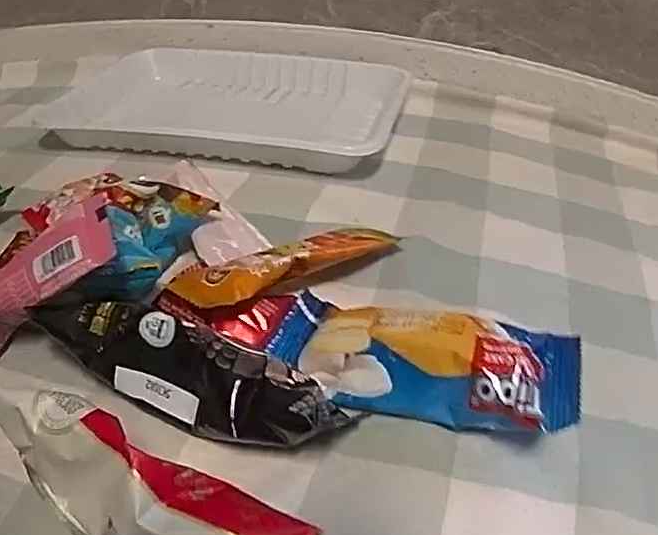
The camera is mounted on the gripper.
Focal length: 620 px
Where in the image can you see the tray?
(x=233, y=106)
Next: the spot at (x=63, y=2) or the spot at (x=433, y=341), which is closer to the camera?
The spot at (x=433, y=341).
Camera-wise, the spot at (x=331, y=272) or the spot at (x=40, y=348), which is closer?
The spot at (x=40, y=348).
